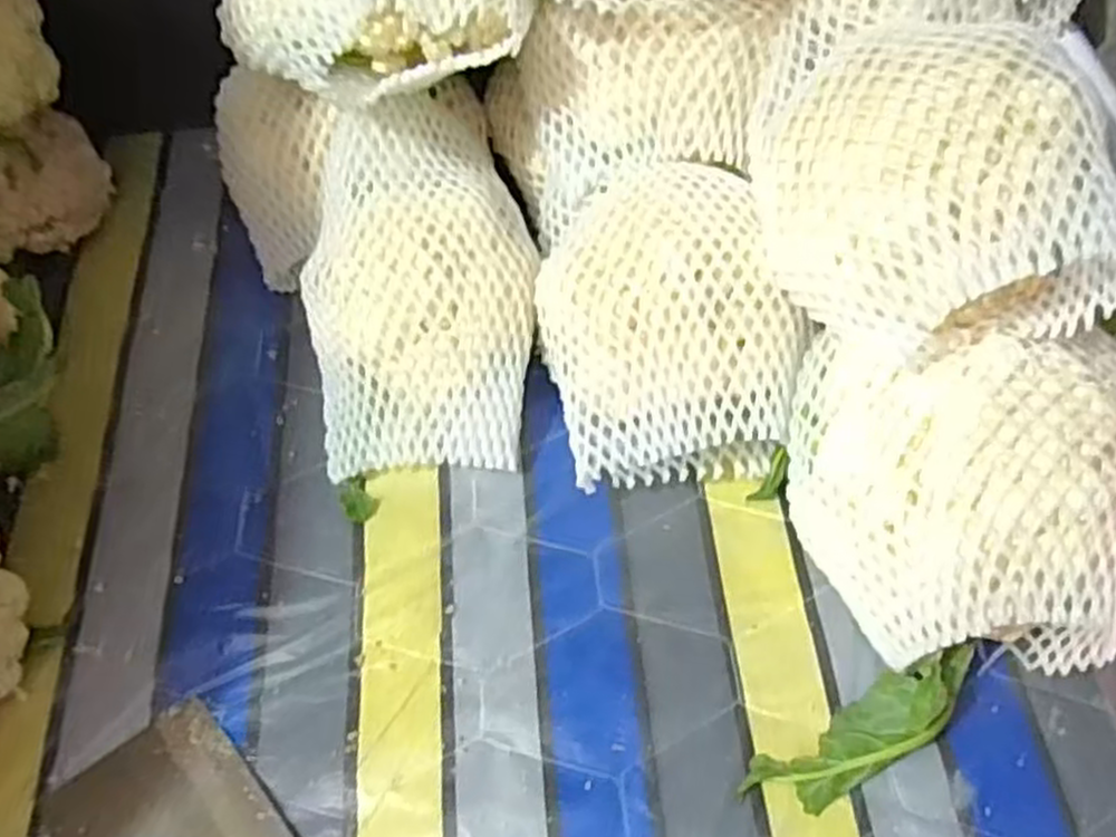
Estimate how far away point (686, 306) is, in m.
0.52
